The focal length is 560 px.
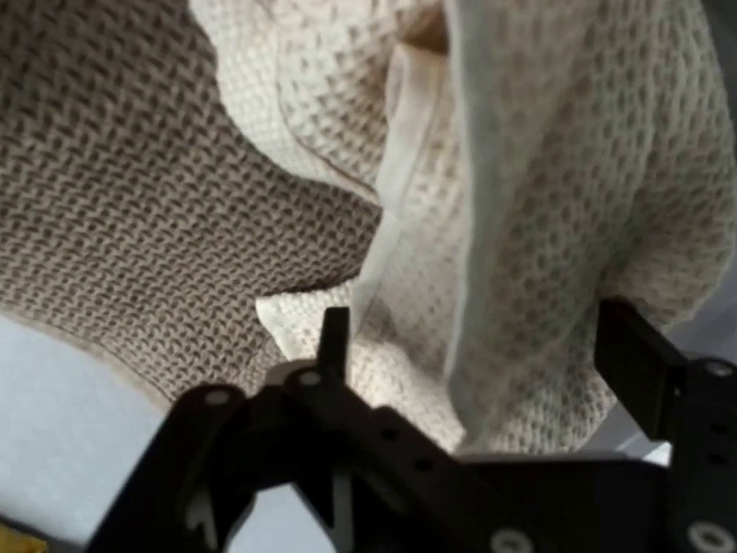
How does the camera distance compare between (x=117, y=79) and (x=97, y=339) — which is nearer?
(x=117, y=79)

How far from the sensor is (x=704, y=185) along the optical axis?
132mm

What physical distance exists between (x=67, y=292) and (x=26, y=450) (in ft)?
0.35

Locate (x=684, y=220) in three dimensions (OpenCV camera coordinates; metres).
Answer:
(0.078, -0.014, 0.138)

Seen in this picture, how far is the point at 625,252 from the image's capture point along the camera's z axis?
5.67 inches

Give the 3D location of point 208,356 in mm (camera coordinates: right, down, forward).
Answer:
(-56, 28, 197)

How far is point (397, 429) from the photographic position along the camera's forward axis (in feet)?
0.31

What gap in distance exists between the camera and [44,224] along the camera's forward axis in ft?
0.52

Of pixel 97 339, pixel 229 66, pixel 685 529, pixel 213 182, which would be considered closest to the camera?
pixel 685 529

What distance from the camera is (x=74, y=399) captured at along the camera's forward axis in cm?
22.5

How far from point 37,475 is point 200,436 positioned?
193mm

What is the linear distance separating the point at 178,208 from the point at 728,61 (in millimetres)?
163

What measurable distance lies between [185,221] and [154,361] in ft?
0.20

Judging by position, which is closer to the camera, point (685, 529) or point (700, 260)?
point (685, 529)

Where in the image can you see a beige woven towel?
[543,216]

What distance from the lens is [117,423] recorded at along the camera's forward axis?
0.755 feet

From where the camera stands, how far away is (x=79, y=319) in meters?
0.18

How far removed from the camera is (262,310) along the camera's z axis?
0.618 feet
